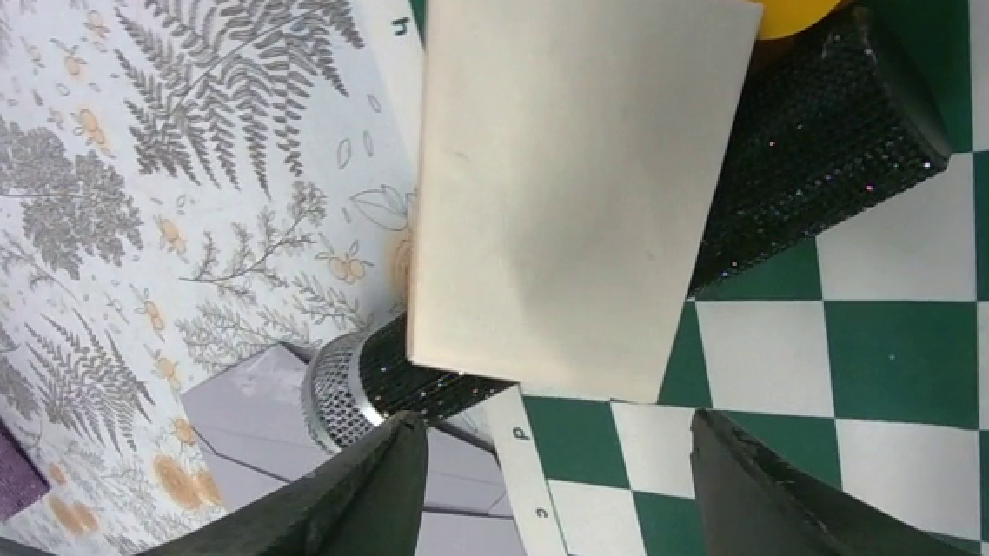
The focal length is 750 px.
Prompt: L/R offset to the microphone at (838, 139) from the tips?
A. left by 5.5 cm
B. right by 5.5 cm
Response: B.

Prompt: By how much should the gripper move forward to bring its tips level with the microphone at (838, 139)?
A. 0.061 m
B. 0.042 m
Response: B.

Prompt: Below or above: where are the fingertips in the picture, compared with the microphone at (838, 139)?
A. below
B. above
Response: A.

